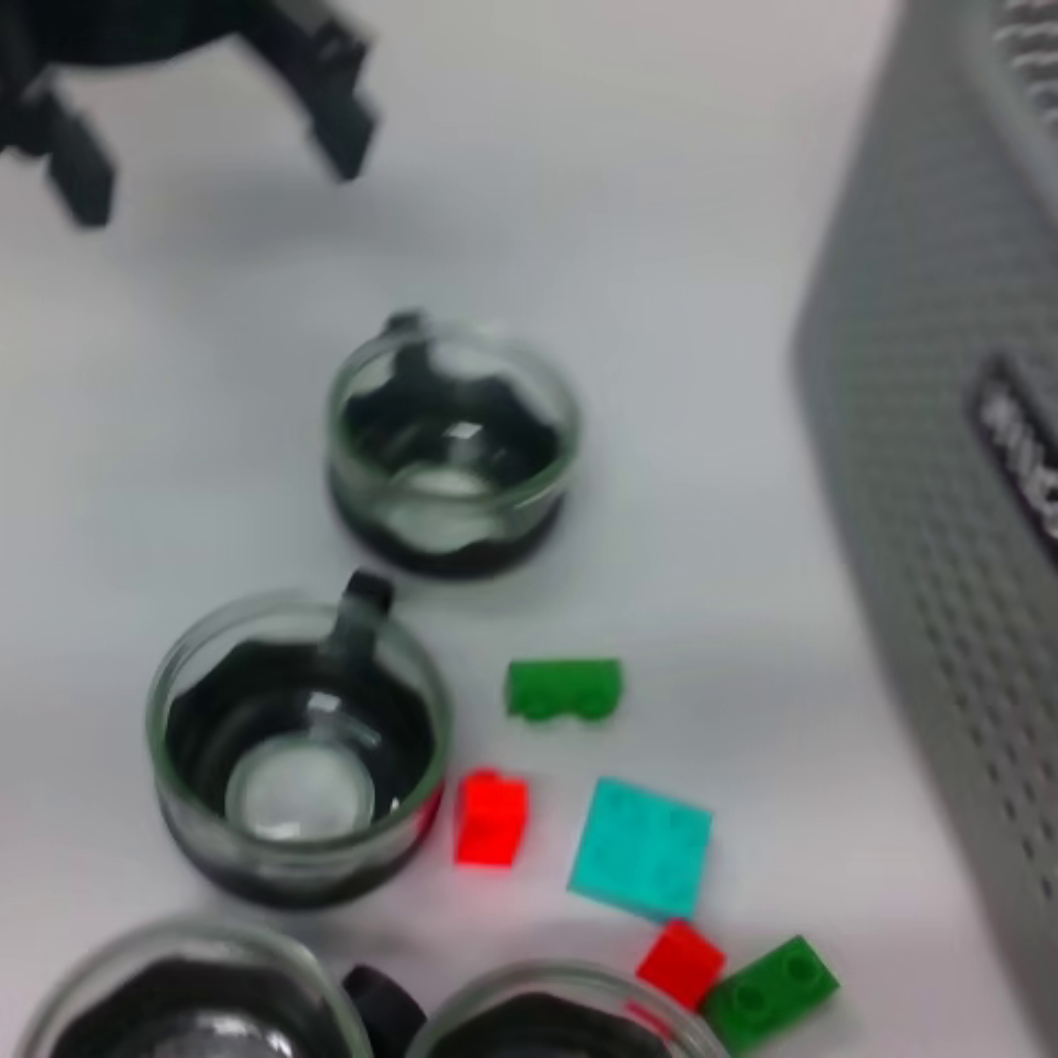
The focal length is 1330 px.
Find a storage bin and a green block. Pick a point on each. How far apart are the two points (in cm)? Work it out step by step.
Storage bin: at (968, 439), depth ≈ 33.9 cm
Green block: at (563, 691), depth ≈ 37.0 cm
Offset across the image ≈ 11.8 cm
Depth offset = 37.0 - 33.9 = 3.1 cm
Straight-line distance = sqrt(offset across the image^2 + depth offset^2) = sqrt(11.8^2 + 3.1^2) = 12.2 cm
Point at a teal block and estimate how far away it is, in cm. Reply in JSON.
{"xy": [640, 849], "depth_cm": 34.8}
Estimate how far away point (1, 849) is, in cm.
35.3
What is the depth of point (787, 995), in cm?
32.8
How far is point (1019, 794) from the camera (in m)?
0.326
